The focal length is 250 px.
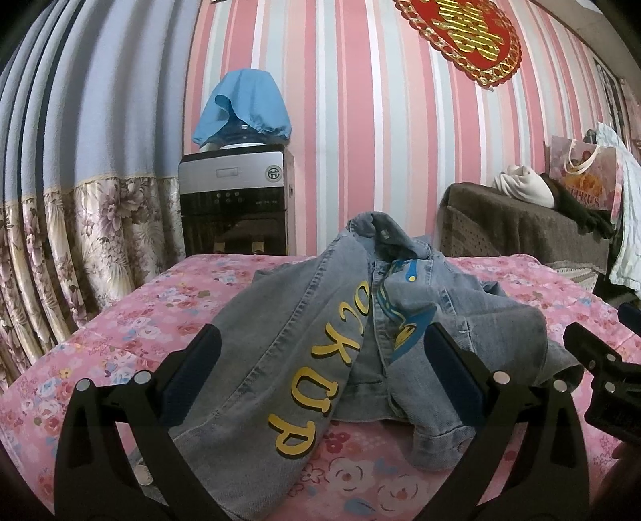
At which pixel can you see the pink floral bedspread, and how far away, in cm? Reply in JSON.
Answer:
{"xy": [132, 317], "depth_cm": 30.5}

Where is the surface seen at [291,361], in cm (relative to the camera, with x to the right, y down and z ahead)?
(-2.6, 9.6, 21.1)

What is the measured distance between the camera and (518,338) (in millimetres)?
129

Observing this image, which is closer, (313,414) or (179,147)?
(313,414)

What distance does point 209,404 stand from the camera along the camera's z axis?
0.166 metres

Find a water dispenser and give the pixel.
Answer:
[236,200]

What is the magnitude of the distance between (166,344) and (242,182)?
0.533m

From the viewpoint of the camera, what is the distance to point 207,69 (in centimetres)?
81.3

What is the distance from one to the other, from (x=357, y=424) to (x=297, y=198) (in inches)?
36.71

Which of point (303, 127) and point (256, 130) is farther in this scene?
point (303, 127)

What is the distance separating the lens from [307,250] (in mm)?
1078

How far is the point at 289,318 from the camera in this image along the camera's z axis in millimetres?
275

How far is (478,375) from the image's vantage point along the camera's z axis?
0.209 feet

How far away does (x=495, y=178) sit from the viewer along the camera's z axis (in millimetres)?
773

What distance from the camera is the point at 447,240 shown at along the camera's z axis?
3.252 feet

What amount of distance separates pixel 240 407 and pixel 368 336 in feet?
0.548

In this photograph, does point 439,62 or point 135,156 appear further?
point 439,62

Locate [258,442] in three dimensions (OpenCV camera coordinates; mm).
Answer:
(-47, 139, 143)

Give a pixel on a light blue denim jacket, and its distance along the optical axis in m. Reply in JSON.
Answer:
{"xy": [305, 345], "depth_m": 0.230}

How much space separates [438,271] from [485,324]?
0.783 ft
